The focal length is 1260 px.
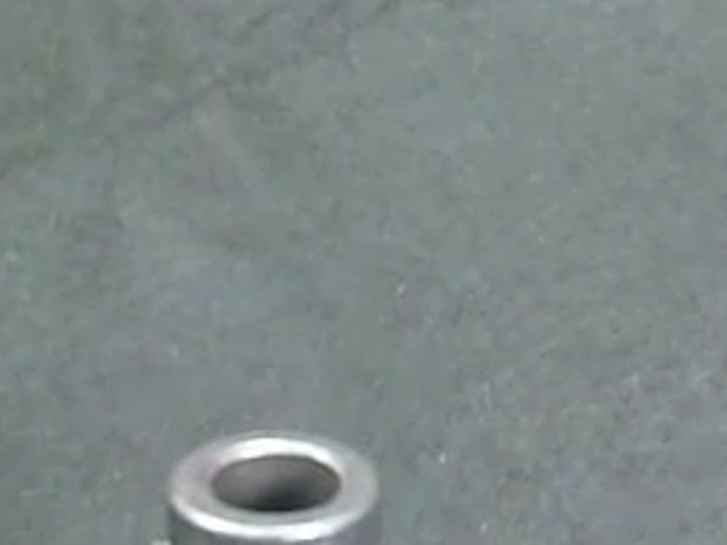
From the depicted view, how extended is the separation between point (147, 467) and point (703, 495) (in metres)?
0.098

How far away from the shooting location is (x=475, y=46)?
0.820 feet

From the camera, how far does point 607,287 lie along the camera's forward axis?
23.3 centimetres

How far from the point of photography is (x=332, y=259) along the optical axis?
0.234 metres

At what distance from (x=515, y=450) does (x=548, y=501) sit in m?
0.011

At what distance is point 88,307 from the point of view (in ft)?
0.755

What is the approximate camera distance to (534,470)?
22.1 centimetres

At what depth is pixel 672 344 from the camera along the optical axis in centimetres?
23.0

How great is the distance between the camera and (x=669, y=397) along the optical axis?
0.226 meters

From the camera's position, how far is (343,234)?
0.236m

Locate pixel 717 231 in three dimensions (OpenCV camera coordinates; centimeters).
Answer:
(6.5, -0.7, 23.8)

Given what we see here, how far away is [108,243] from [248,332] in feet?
0.103

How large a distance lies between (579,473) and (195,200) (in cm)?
8.6

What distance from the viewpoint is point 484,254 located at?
0.235 metres

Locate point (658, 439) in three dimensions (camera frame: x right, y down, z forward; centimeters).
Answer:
(5.2, 3.0, 22.4)

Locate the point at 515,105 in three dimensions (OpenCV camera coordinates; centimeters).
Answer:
(2.9, -3.2, 24.6)
